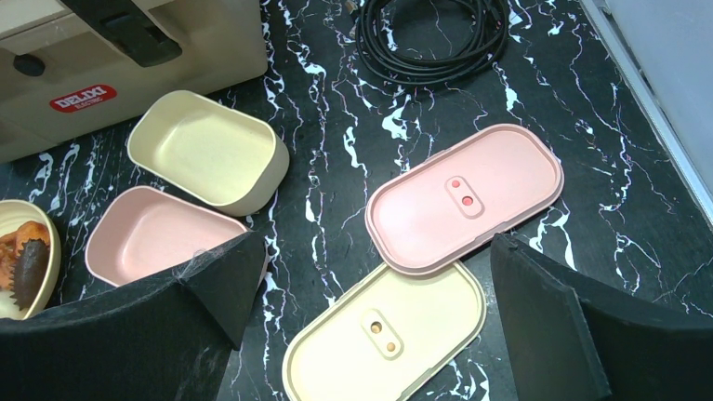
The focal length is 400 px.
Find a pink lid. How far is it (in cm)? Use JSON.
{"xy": [488, 182], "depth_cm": 38.5}
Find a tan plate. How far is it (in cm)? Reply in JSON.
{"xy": [20, 212], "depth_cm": 48.0}
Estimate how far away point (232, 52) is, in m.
0.454
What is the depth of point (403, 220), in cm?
38.7
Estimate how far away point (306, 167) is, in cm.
44.4
